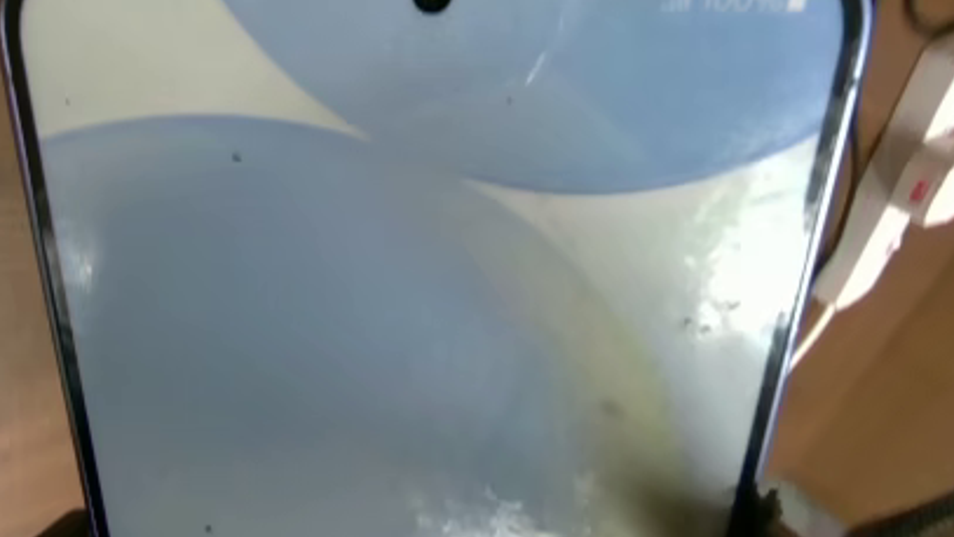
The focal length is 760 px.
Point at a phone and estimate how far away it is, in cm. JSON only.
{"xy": [427, 155], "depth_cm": 6.9}
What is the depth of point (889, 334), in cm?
82.9
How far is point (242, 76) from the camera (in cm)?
6.6
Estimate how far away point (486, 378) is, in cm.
7.7
